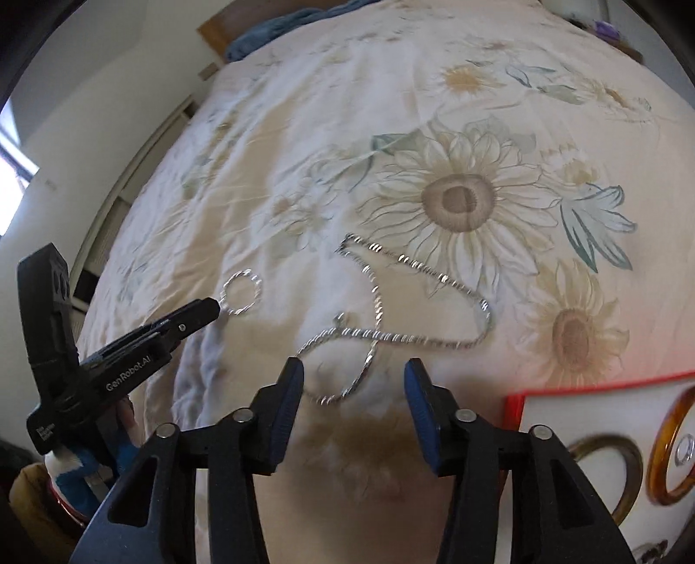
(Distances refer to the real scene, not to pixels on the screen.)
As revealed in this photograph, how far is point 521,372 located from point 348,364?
93mm

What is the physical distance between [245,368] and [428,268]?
14.7 centimetres

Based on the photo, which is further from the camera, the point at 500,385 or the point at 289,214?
the point at 289,214

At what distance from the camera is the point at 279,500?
0.440ft

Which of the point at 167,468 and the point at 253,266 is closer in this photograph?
the point at 167,468

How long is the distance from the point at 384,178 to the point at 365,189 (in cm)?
1.7

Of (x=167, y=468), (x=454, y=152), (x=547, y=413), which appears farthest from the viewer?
(x=454, y=152)

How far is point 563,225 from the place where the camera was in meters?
0.12

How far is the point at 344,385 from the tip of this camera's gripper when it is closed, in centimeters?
2.1

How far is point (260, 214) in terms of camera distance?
242mm

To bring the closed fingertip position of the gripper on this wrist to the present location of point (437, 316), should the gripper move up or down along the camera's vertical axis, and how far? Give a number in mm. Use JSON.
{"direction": "up", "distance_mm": 26}

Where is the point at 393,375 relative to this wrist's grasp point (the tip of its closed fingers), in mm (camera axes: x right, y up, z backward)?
(19, -5, -6)

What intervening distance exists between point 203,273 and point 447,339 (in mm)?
234

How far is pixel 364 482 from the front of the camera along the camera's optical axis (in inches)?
4.79

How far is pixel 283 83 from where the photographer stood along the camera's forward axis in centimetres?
44.4

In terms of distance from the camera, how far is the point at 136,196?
3.590ft

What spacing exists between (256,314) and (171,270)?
139mm

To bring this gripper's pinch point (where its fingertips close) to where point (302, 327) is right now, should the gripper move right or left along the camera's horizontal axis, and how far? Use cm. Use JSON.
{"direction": "left", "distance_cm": 3.6}

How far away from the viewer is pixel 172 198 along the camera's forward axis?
373 mm

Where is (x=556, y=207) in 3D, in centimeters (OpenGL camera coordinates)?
(12.5, 5.5, -12.4)

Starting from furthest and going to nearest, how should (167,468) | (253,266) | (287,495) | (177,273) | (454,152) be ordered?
(177,273) > (253,266) > (454,152) > (287,495) > (167,468)

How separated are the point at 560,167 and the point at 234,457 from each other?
23.5cm

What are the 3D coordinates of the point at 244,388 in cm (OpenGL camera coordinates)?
(-8.1, -6.8, -17.9)

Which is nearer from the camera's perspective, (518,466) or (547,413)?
(518,466)

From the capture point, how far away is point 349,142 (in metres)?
0.23

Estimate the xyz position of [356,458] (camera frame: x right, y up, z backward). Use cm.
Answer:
(0.1, -8.9, -12.8)

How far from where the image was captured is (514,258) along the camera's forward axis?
129 mm
